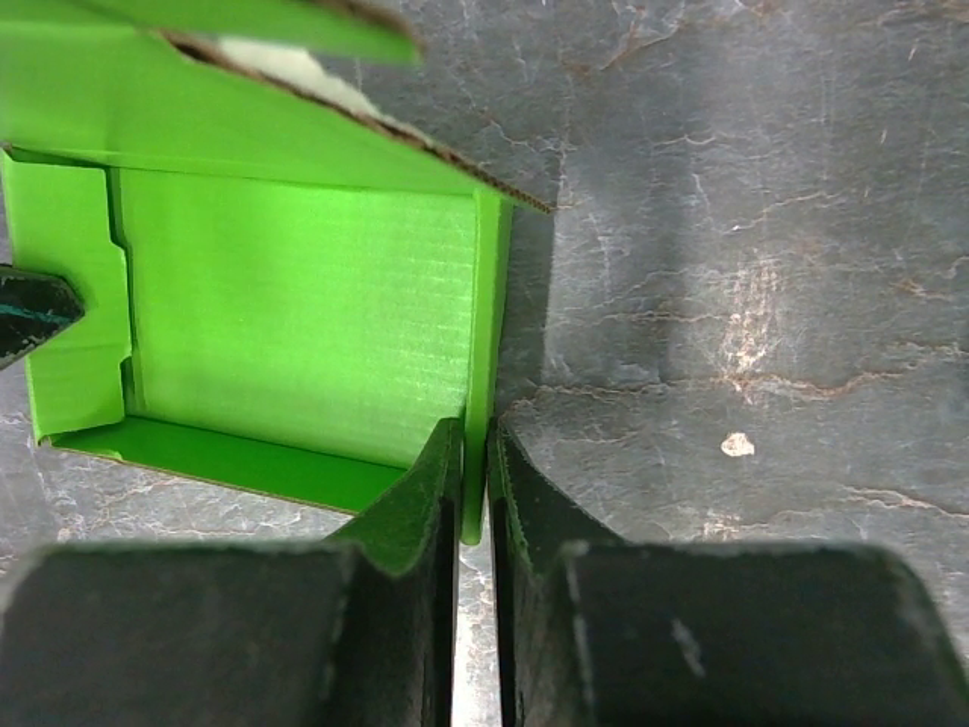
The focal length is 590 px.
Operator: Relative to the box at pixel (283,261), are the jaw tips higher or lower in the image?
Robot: lower
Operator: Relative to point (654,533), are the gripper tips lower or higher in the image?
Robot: higher
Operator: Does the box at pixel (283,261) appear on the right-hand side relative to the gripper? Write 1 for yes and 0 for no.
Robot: 0
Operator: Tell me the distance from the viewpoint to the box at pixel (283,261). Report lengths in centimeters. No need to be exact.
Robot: ~16 cm
